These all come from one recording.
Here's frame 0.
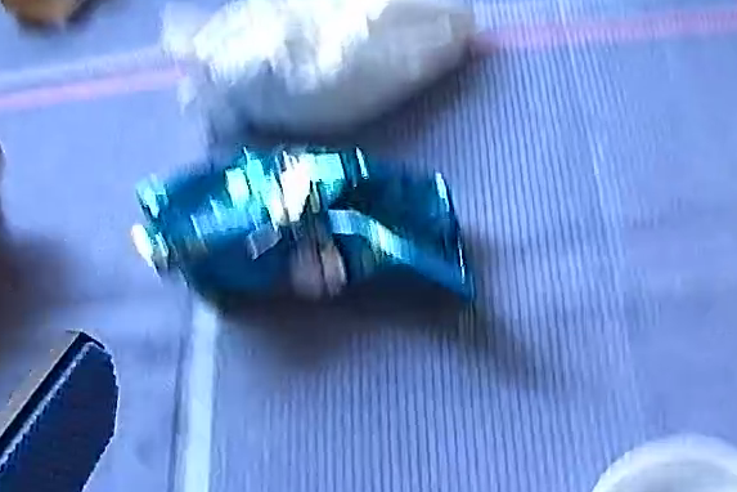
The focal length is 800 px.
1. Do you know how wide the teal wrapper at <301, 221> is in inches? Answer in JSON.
{"answer_in": 1.4}
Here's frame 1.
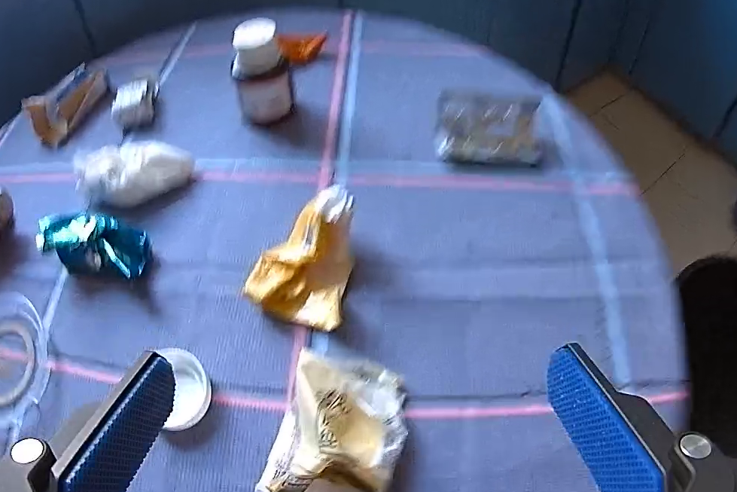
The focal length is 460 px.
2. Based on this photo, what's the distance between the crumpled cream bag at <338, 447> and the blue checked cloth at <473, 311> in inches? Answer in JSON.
{"answer_in": 4.2}
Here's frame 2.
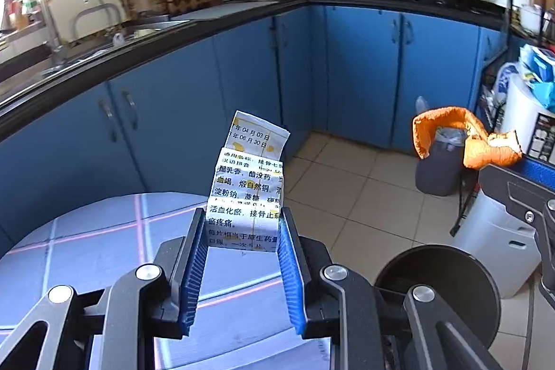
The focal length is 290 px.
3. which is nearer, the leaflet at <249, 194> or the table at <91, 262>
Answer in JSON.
{"answer": "leaflet"}
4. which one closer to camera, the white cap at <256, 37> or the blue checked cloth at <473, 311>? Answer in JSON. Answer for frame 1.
{"answer": "blue checked cloth"}
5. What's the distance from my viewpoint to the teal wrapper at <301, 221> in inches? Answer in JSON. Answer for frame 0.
{"answer_in": 6.9}
